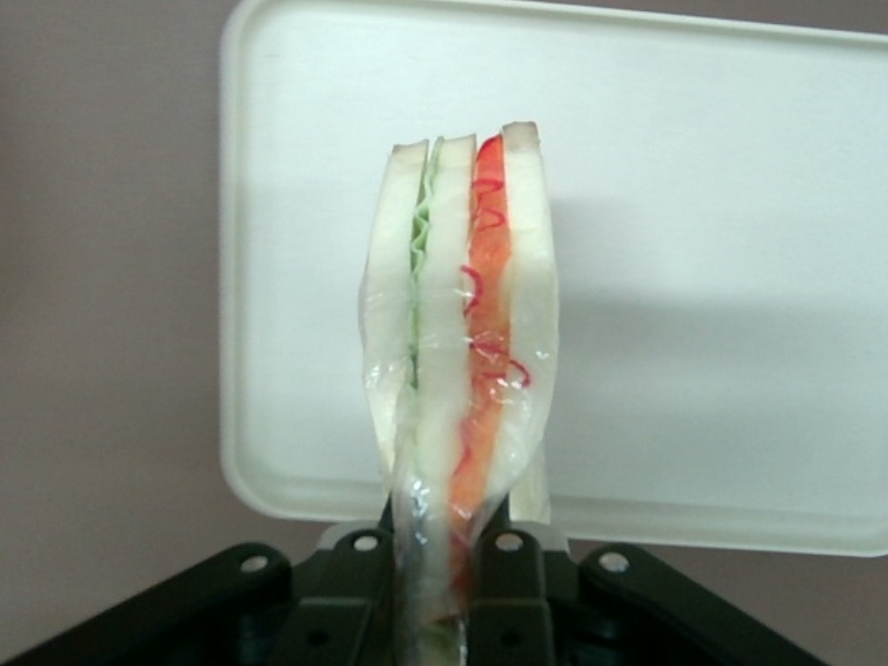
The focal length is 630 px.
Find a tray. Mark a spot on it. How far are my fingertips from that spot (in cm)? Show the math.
Where the fingertips would meet: pixel (456, 493), depth ≈ 16.3 cm
Tray: pixel (759, 219), depth ≈ 31.4 cm
Ahead = object depth - fingertip depth = 31.4 - 16.3 = 15.1 cm
Right of the fingertips ≈ 14.0 cm
Down from the fingertips ≈ -8.9 cm
Straight-line distance = √(ahead² + right² + down²) = √(15.1² + 14.0² + (-8.9)²) = 22.4 cm
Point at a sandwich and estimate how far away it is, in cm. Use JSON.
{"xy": [462, 350], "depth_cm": 15.9}
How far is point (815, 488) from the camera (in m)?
0.34
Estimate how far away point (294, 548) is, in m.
0.35
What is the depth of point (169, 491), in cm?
34.1
